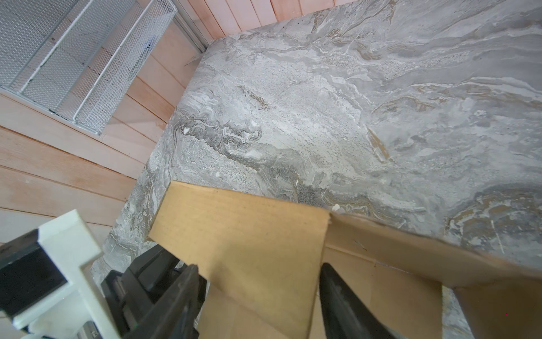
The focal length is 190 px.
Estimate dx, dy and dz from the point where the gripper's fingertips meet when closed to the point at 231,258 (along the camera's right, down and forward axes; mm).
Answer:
(-12, -5, 4)

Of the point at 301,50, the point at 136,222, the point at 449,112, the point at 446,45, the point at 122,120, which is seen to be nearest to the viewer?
the point at 449,112

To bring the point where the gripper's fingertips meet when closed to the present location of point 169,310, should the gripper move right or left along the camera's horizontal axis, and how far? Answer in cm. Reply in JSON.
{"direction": "left", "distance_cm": 3.0}

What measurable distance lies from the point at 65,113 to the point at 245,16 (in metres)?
0.470

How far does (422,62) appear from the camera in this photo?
0.258 metres

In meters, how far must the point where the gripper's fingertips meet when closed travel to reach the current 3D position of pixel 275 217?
0.028

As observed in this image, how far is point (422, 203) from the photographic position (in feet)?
0.661

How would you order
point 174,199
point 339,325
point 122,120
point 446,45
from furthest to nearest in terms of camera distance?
point 122,120, point 446,45, point 174,199, point 339,325

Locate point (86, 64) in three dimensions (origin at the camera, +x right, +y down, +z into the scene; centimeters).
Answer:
(-38.3, -21.2, 42.4)

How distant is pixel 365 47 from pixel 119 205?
0.692 metres

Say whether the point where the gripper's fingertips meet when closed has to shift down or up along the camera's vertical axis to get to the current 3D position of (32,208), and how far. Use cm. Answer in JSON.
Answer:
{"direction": "down", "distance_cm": 3.9}

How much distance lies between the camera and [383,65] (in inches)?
11.15

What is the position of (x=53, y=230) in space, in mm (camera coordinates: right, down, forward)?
(-122, 36, 113)

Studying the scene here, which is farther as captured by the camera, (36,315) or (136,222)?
(136,222)

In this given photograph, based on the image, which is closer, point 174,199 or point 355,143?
point 174,199

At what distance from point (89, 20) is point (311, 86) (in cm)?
48.5

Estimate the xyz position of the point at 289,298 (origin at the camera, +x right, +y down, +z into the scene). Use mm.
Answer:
(13, 49, 75)

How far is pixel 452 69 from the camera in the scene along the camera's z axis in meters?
0.236

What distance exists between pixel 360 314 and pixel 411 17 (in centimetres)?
40.0

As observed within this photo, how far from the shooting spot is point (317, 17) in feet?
1.303

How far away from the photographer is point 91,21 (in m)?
0.407

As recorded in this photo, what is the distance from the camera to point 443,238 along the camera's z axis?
184 millimetres

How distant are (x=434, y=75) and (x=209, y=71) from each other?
1.585 feet

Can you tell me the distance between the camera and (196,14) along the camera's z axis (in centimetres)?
55.6

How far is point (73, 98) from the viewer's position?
0.416 meters

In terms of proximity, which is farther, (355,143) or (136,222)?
(136,222)

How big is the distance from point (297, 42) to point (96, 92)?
41.4cm
